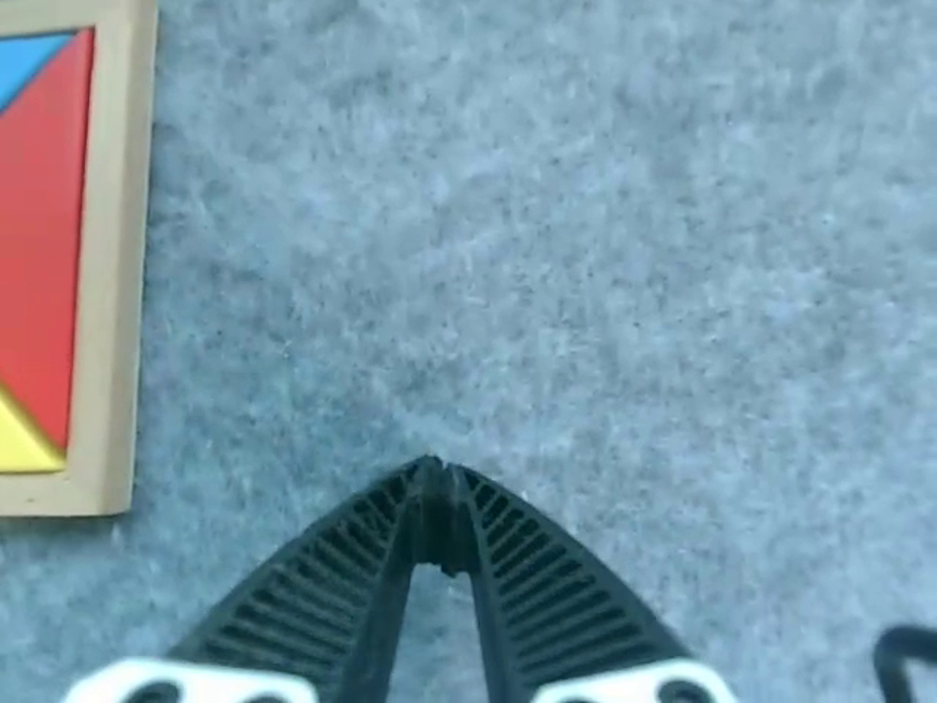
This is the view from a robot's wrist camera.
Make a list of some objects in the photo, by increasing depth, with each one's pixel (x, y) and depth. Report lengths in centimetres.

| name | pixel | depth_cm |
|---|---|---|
| black curved object | [327, 608] | 8.9 |
| wooden tangram puzzle | [76, 75] | 14.9 |

